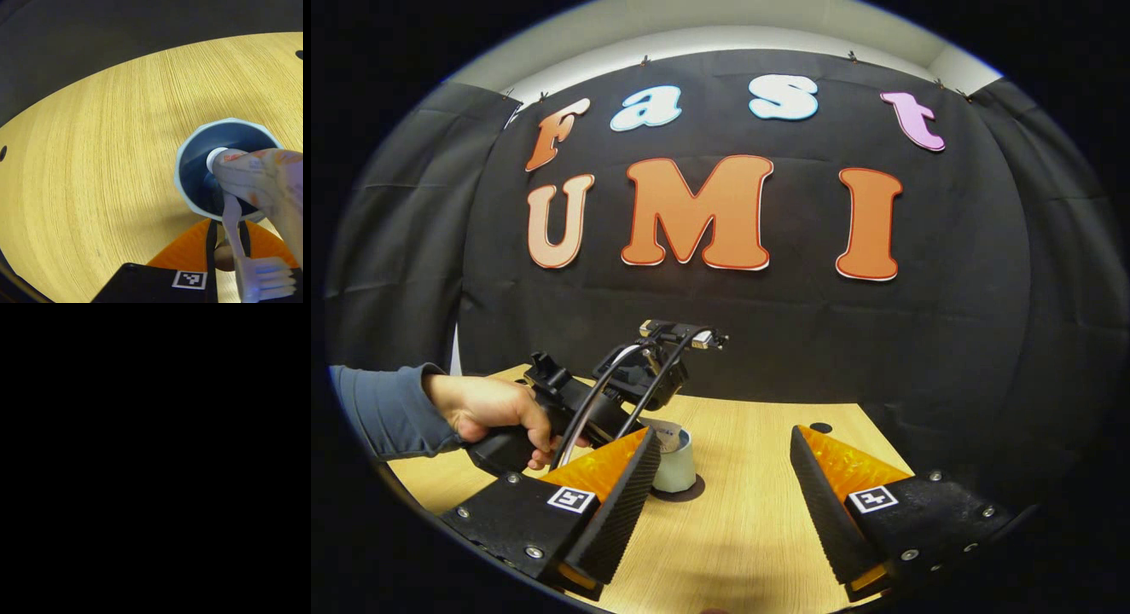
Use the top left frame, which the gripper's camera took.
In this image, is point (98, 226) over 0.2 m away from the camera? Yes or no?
Yes.

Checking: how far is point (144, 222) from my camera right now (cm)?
29.2 cm.

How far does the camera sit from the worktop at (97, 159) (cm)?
38.2 cm.

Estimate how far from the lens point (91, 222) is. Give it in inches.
13.1 in.

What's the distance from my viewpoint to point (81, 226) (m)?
0.337 m.

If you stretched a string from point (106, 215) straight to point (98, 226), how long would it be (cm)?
3.0 cm.

